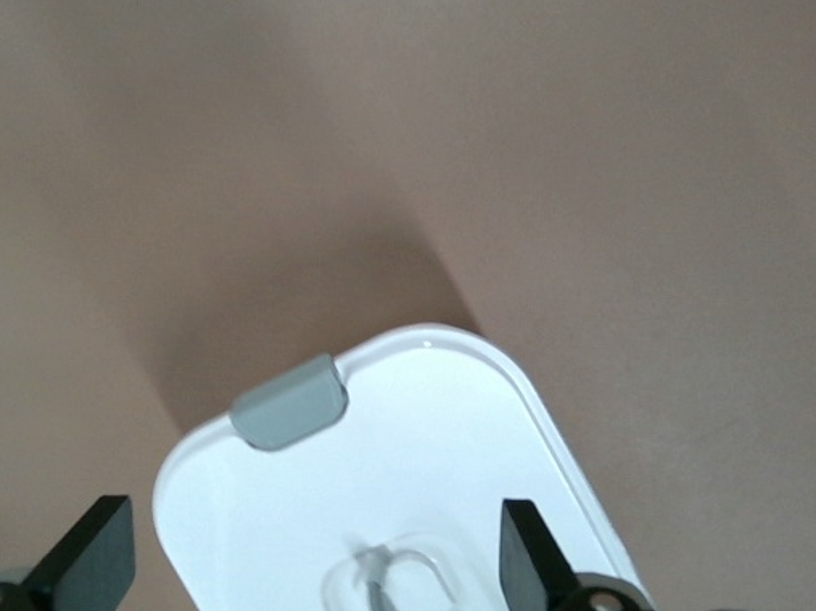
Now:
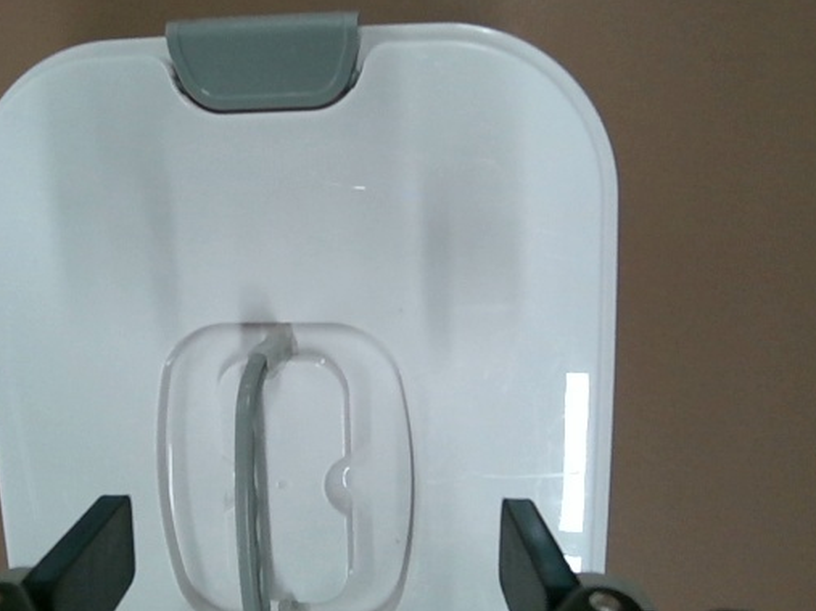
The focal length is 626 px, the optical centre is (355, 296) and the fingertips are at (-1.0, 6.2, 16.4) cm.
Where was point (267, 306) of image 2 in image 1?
[363, 540]
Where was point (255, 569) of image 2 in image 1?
out of view
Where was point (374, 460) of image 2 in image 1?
[472, 598]
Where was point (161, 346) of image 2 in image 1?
[314, 587]
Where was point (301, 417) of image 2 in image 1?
[415, 593]
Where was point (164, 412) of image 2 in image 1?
out of view
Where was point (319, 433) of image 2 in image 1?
[429, 598]
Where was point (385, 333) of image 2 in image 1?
[439, 526]
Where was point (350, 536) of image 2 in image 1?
out of view
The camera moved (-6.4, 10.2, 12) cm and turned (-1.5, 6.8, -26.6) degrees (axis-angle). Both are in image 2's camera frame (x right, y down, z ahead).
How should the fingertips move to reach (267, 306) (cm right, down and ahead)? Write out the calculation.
Match in image 1: (363, 540)
Lens distortion: small
Corrected for the turn = (363, 540) rotated by (1.5, -6.8, 26.6) degrees = (184, 486)
Parallax in y = 486 - 306 = 180 px
Pixels from centre = 486 - 296 = 190 px
Depth = (focal length · move down - pixels from centre · move ahead) / parallax = (626 · 10.2 - 190 · 12) / 180 = (6385.2 - 2280) / 180 = 4105.2 / 180 = 22.8 cm
Right of the camera = (x - centre x) · depth / focal length = (267 - 355) · 22.8 / 626 = -3.2 cm
Down from the camera = (y - centre y) · depth / focal length = (306 - 296) · 22.8 / 626 = 0.4 cm
Offset = (right, down, depth) - fingertips = (-3.2, 0.4, 22.8) - (-1.0, 6.2, 16.4) = (-2.2, -5.8, 6.4) cm
Between the fingers? no
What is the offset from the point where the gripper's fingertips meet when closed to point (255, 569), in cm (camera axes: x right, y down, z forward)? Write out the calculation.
Match in image 1: out of view, so can't triangulate
Depth ≈ 21.3 cm
Right of the camera = (x - centre x) · depth / focal length = (255 - 355) · 21.3 / 626 = -3.4 cm
Down from the camera = (y - centre y) · depth / focal length = (569 - 296) · 21.3 / 626 = 9.3 cm
Offset = (right, down, depth) - fingertips = (-3.4, 9.3, 21.3) - (-1.0, 6.2, 16.4) = (-2.4, 3.1, 4.9) cm
Between the fingers? no
